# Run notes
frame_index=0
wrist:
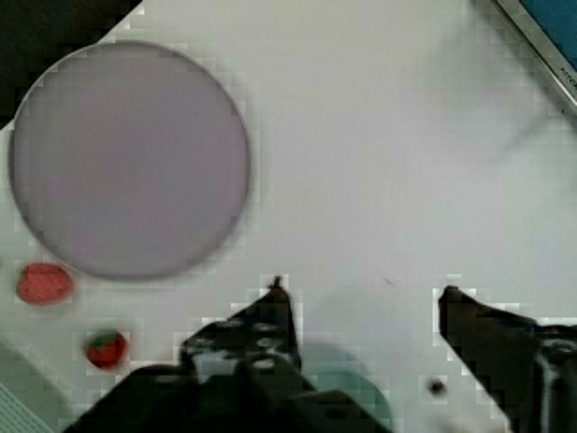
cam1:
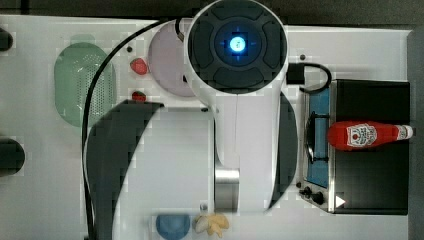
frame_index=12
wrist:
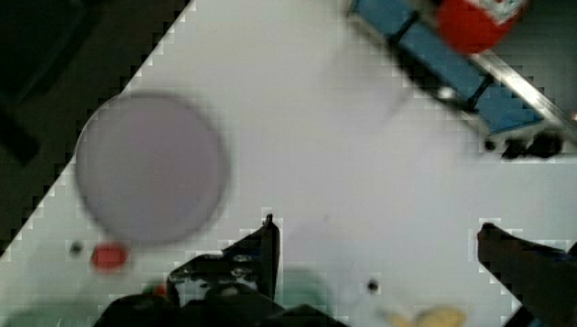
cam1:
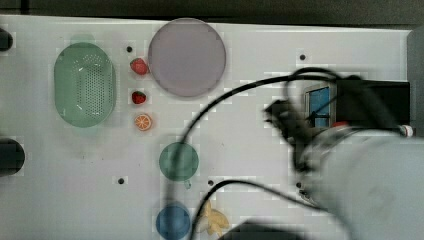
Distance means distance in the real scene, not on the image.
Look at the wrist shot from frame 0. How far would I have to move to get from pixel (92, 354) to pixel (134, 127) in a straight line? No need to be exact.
Looks like 22 centimetres.
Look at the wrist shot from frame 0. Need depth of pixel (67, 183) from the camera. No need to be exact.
51 centimetres or so.
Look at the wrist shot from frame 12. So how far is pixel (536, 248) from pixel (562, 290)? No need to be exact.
It comes to 2 centimetres.
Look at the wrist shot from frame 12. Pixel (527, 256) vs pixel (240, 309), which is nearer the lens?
Pixel (240, 309) is nearer the lens.
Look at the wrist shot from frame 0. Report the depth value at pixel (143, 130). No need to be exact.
The depth is 52 centimetres.
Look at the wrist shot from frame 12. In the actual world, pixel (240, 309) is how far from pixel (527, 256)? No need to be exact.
Around 10 centimetres.
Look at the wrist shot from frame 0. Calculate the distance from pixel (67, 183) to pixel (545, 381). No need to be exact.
~48 centimetres
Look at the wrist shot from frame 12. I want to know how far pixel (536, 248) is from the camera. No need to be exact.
Depth: 13 centimetres.
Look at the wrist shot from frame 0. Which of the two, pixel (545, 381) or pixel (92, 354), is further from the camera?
Probably pixel (92, 354).
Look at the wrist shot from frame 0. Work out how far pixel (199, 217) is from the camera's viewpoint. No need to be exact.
The camera is 53 centimetres from pixel (199, 217).
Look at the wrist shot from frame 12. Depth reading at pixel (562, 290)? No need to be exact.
Approximately 12 centimetres.
